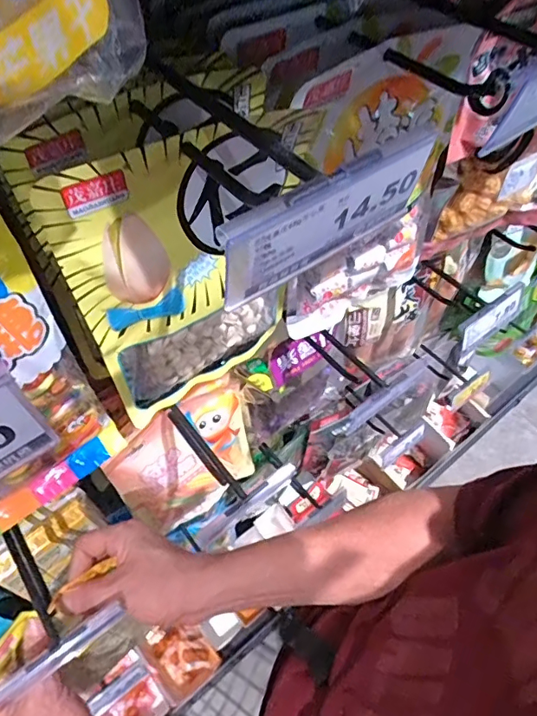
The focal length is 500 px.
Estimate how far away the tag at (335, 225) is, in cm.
19.2
